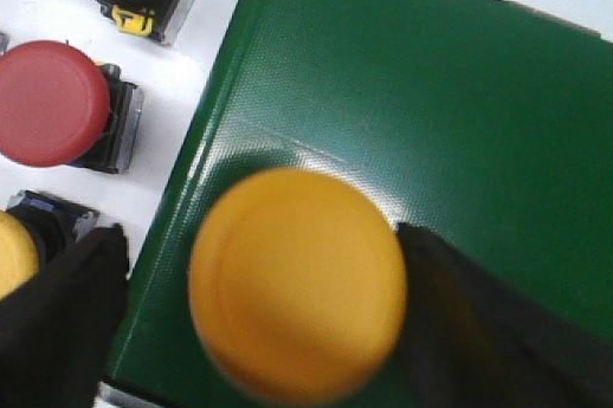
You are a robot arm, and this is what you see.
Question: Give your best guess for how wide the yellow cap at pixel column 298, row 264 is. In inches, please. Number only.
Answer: 1.6

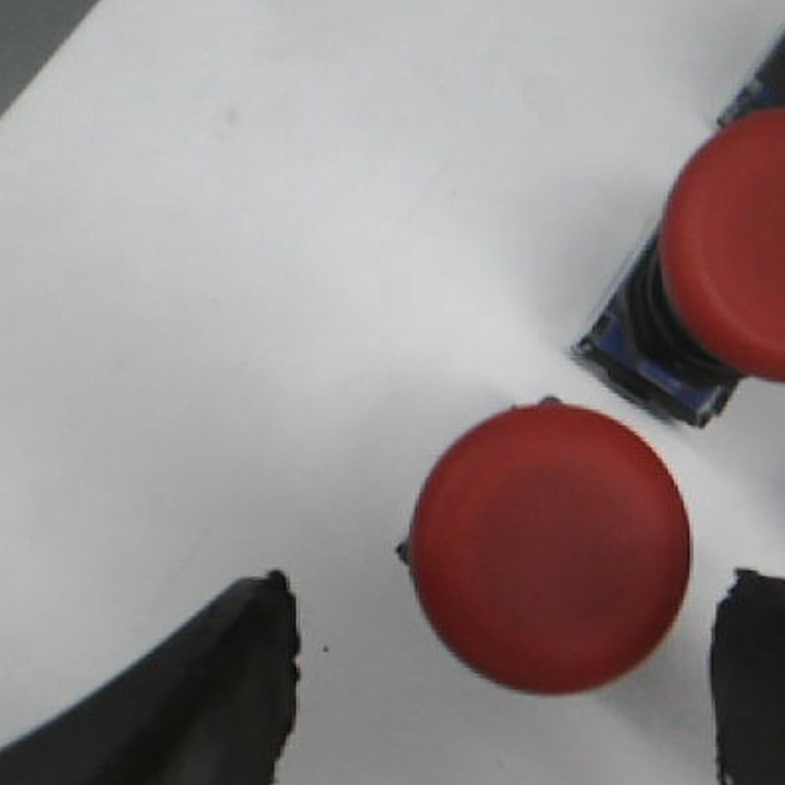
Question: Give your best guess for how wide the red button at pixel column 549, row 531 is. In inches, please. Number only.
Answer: 1.5

